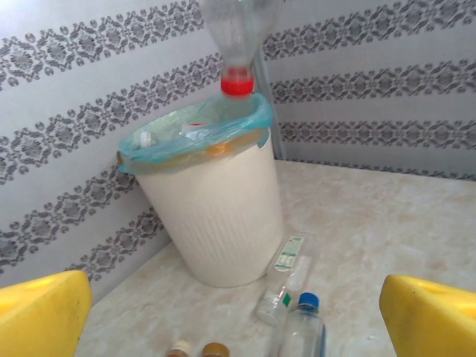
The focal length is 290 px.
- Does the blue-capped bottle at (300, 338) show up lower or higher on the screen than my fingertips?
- lower
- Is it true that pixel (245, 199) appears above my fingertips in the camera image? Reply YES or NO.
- YES
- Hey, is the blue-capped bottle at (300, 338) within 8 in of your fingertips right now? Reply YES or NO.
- NO
